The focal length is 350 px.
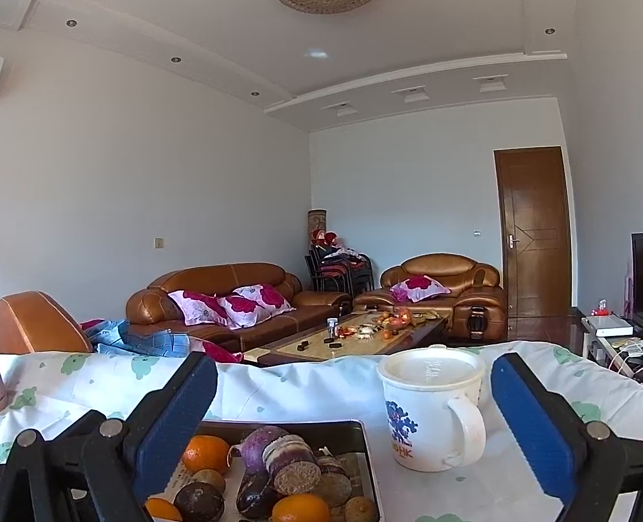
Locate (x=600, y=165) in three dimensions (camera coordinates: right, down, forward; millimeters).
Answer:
(2483, -867, 2270)

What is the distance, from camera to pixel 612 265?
85.85 inches

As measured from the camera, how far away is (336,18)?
7.797 ft

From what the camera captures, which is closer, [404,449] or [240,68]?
[404,449]

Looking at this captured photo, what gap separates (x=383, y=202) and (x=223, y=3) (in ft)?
10.399

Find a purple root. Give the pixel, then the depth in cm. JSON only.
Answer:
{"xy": [275, 449], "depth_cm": 21.8}

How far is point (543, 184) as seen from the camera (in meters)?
3.526

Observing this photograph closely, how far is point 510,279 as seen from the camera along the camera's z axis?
376.1cm

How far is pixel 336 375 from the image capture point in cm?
39.3

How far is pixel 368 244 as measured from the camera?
458.2 cm

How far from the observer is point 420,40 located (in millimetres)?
2665

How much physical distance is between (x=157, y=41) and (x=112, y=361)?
3.016m

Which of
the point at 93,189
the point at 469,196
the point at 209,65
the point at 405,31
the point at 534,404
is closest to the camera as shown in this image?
the point at 534,404

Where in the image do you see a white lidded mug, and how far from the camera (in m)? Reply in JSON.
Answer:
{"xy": [429, 412], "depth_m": 0.247}

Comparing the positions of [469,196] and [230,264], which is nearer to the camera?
[230,264]

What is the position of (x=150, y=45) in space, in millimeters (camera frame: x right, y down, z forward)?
(-1569, -1879, 2349)

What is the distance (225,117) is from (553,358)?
155.26 inches

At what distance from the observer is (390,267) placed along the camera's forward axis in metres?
4.426

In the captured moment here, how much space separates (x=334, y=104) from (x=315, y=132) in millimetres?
990
